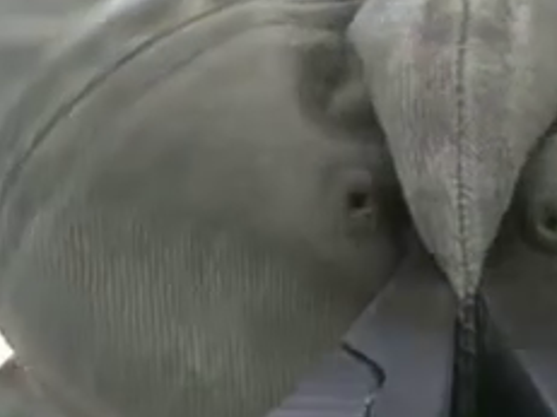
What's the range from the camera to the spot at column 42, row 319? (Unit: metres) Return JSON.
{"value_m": 0.125}

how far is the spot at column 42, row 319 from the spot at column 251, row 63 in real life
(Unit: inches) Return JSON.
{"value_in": 2.0}

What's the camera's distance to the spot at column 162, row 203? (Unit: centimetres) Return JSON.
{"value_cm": 12.0}

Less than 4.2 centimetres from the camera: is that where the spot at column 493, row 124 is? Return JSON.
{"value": false}

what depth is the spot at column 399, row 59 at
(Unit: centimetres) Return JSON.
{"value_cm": 10.9}

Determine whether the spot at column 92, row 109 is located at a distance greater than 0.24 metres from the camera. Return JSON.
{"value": false}

